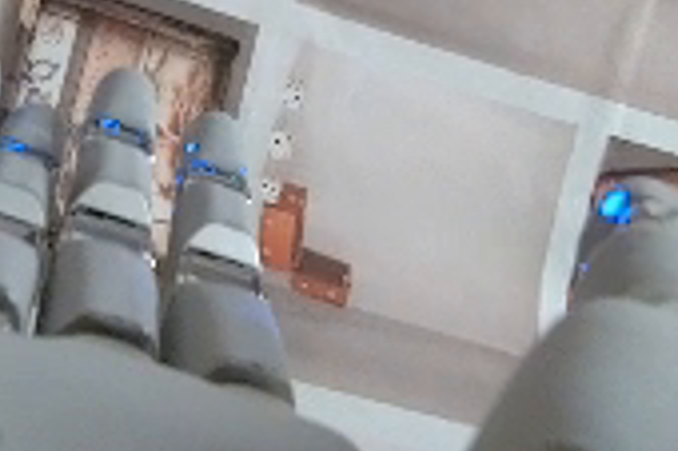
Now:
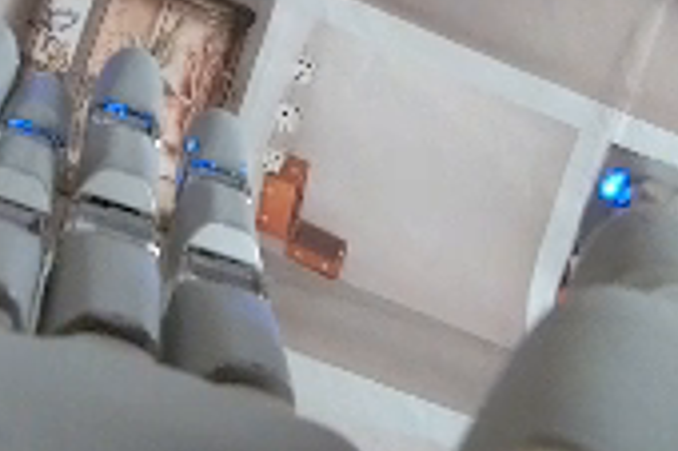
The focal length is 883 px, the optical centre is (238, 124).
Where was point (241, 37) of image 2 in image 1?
[227, 68]
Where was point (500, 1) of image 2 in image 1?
[486, 4]
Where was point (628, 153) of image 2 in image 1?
[627, 148]
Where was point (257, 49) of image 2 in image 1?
[244, 79]
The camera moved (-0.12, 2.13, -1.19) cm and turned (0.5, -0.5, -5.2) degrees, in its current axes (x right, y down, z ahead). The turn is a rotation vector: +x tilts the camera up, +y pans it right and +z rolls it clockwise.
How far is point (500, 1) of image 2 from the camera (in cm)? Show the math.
In image 1: (486, 4)
Lens distortion: small, but non-square pixels can throw off triangulation
Depth by eye ≈ 53.1 cm
